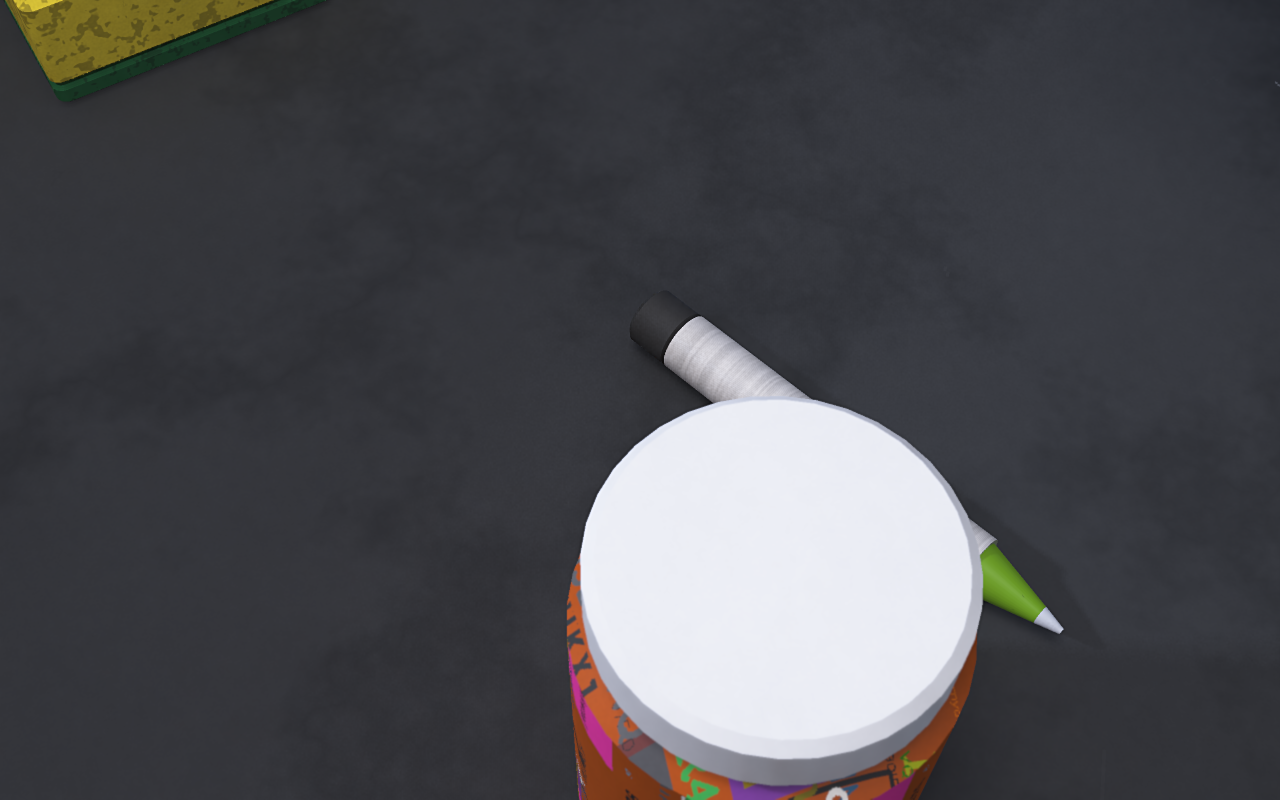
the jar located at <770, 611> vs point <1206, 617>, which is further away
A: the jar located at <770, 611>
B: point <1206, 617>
B
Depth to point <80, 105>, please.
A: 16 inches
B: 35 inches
A
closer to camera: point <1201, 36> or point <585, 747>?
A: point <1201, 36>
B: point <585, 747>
B
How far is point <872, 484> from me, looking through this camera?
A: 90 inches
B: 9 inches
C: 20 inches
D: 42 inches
B
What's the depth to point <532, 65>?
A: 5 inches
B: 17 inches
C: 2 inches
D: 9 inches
B
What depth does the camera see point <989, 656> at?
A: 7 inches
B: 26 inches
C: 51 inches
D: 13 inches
D
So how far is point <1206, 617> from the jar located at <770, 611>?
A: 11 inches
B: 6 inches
B
